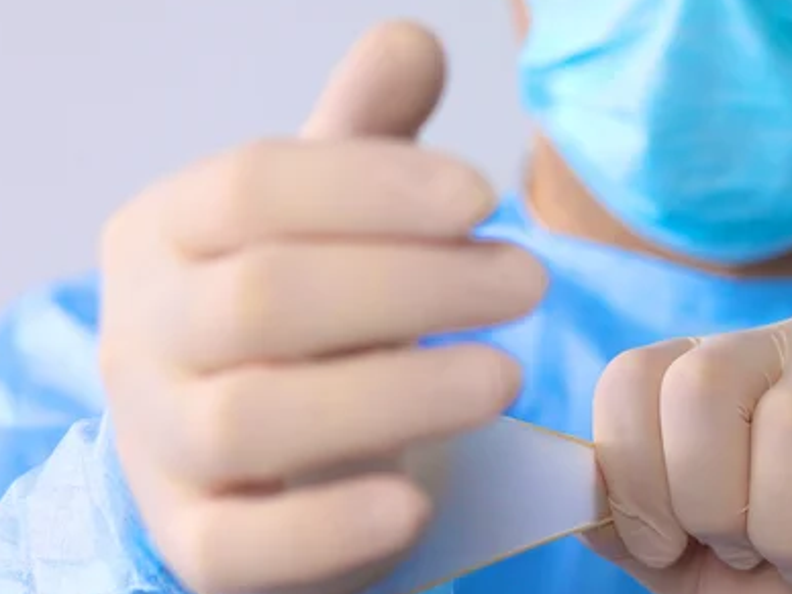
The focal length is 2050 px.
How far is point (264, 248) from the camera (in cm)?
45.2
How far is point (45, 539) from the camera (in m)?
0.550
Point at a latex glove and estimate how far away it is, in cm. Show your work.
Position in the image: (307, 335)
Opposite edges: (209, 592), (417, 29)
Span in the image = √((417 − 209)² + (592 − 29)²) = 600 px
Actual span ≈ 13.5 cm
Distance from the camera = focal length × actual span ÷ span in the image = 2050 × 13.5 ÷ 600 = 46.1 cm
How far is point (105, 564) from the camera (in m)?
0.535
